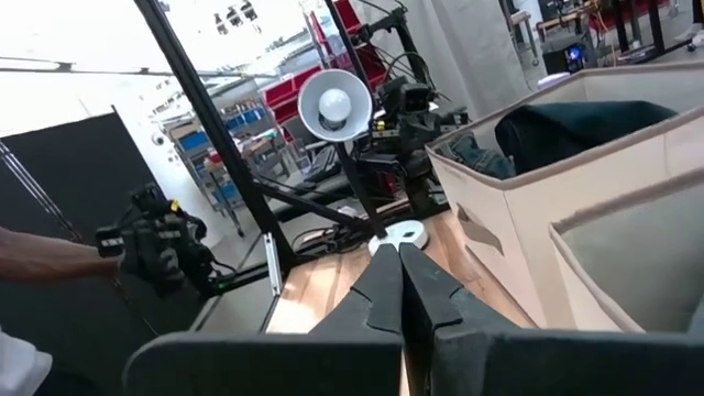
- Say the depth of the spot at column 28, row 105. Tell me briefly.
- Looks like 303.1 cm.
- How far are the spot at column 265, row 270 and the spot at column 234, row 200 from each other? Answer in a sentence.
- My estimate is 454.9 cm.
- Quick sanity check: the spot at column 231, row 166 more than 140 cm out from the camera? Return a boolean.
- false
- How far back from the lens is the spot at column 682, row 58? Tell me briefly.
- Somewhere near 361.9 cm.
- Which object, the spot at column 531, row 230 or the spot at column 234, row 200, has more distance to the camera? Answer in a sentence.
- I'd go with the spot at column 234, row 200.
- Which is farther away in this picture, the spot at column 415, row 136 or the spot at column 265, row 270? Answer in a sentence.
- The farther one is the spot at column 265, row 270.
